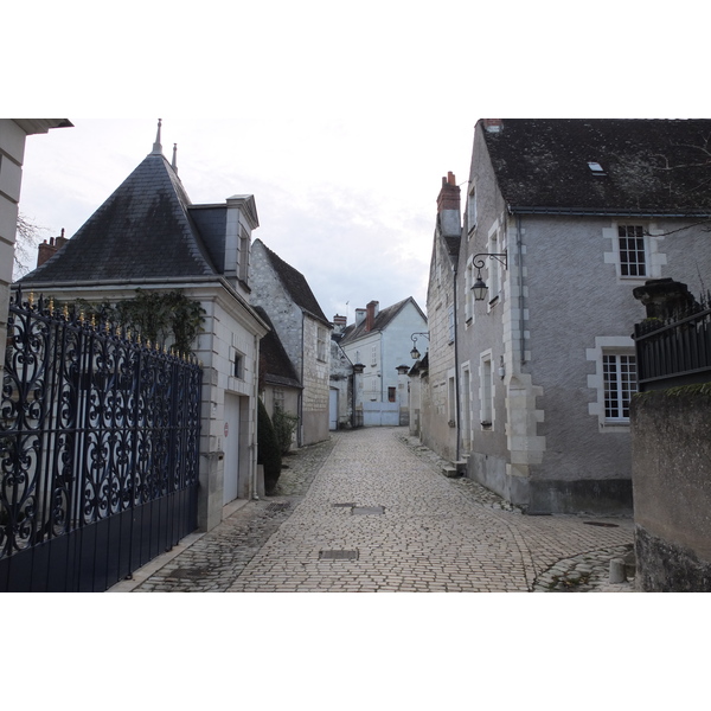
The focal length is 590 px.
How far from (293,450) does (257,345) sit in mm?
8703

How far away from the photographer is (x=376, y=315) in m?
41.0

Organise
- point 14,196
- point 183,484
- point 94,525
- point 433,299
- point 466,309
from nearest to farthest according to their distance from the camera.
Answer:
point 14,196, point 94,525, point 183,484, point 466,309, point 433,299

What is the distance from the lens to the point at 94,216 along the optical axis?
944 cm

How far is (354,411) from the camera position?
107 ft

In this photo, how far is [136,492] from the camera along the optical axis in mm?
5578

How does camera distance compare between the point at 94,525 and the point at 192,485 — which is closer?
the point at 94,525

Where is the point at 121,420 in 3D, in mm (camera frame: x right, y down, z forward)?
(-2240, 618, 5688)

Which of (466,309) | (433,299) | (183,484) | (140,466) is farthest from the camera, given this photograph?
(433,299)

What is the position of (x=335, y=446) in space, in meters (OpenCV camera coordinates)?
(-0.71, 3.29, 21.56)

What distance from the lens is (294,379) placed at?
20.5 meters

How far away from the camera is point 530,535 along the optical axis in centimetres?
781

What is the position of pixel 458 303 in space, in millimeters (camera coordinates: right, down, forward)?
(2668, -1342, 15469)

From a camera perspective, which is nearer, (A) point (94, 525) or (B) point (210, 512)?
(A) point (94, 525)

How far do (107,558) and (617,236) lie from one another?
9.68 meters

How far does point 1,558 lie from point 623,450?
9305 mm

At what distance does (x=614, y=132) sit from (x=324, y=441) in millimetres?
15473

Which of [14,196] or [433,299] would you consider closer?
[14,196]

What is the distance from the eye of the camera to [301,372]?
2122 centimetres

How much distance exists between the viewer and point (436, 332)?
18734 mm

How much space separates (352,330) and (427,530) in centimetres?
3748

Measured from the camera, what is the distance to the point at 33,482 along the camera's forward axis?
3.61m

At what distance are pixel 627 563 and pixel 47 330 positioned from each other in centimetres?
588
